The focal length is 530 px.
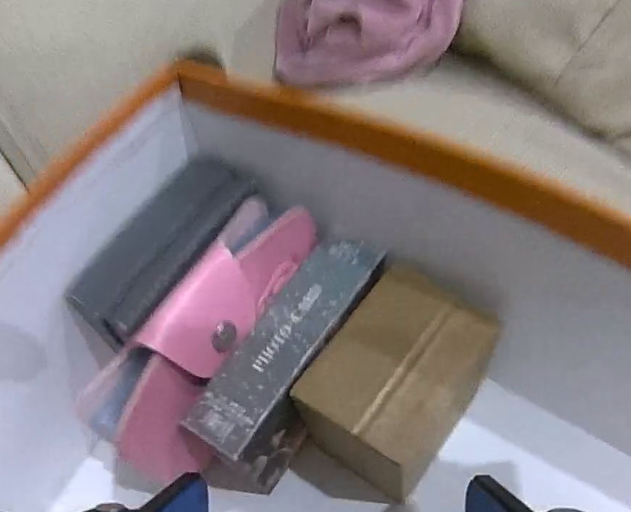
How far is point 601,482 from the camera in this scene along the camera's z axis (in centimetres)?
18.0

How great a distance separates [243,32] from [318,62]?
0.195 ft

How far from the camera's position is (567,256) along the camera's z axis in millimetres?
145

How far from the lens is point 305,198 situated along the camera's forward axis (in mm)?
195

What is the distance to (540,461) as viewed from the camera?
19.0 centimetres

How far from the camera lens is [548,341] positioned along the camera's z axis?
172 mm

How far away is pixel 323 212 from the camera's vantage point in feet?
0.64

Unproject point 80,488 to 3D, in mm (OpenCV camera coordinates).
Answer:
(-102, 94, 200)

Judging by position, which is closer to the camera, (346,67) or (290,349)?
(290,349)

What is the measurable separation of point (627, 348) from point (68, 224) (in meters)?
0.19

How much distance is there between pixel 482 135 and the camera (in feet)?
1.13

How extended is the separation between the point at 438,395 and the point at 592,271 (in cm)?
6.2

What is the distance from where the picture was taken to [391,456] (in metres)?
0.15

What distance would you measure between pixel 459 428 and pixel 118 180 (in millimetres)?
163

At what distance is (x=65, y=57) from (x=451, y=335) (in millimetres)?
274

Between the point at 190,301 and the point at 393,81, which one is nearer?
the point at 190,301

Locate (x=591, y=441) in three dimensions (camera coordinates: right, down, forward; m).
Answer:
(0.111, 0.071, 0.189)

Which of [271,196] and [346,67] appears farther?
[346,67]

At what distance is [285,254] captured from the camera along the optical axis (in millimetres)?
191

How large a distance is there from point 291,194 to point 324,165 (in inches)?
0.83

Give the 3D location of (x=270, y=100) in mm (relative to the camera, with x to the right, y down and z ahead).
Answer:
(-15, -53, 178)
